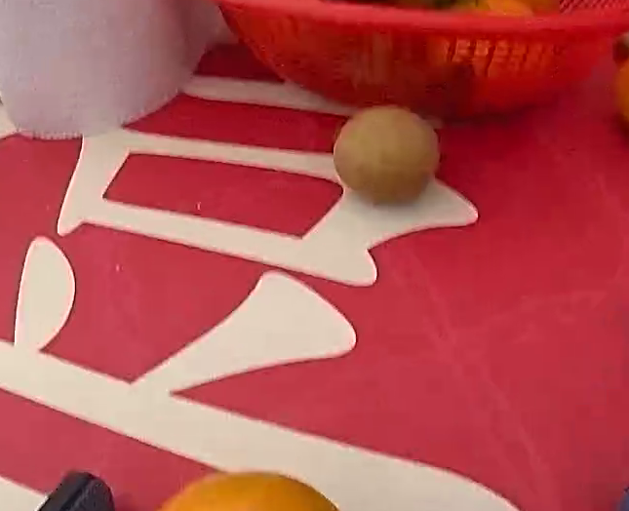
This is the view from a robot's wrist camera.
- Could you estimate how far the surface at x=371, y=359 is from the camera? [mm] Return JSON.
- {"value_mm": 130}
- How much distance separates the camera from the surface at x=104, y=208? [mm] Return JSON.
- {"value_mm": 167}
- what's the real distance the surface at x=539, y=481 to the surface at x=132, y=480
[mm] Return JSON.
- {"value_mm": 84}
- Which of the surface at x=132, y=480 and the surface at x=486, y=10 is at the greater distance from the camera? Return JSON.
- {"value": "surface at x=486, y=10"}
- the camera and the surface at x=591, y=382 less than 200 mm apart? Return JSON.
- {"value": true}
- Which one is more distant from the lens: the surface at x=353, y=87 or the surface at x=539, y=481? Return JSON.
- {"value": "surface at x=353, y=87"}
